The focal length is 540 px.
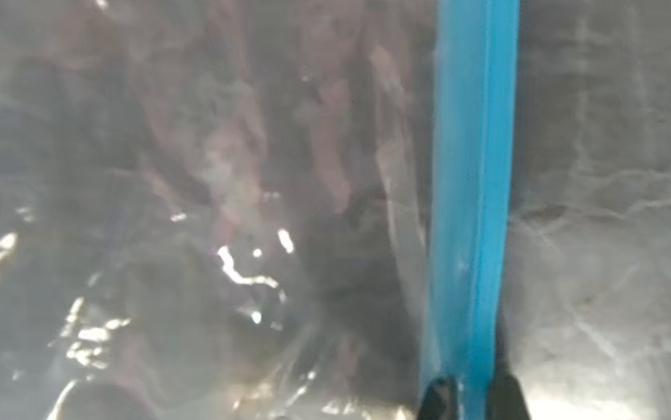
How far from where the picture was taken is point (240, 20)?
0.084 metres

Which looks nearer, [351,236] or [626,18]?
[626,18]

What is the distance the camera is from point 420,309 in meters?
0.097

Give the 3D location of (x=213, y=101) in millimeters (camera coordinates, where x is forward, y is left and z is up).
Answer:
(89, 18, 16)

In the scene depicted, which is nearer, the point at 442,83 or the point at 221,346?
the point at 442,83

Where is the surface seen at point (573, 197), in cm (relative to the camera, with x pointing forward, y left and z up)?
(8.6, -4.0, 0.2)

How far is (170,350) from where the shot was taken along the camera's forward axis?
106 mm

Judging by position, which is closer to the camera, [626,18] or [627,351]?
[626,18]

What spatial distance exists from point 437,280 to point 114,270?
0.052 m

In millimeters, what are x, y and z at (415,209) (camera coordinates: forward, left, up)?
(91, -14, 0)

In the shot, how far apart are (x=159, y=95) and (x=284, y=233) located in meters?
0.028

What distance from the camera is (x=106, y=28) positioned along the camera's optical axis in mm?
88

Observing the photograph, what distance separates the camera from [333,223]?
94 mm

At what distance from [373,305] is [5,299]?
0.193ft

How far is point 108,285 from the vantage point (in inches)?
4.07

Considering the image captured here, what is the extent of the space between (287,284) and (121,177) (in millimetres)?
30

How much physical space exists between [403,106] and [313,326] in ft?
0.129

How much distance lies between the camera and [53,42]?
0.090 metres

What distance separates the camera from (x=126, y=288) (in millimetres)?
103

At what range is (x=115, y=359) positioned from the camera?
0.355ft

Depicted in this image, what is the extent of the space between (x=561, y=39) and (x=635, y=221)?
3.3 centimetres
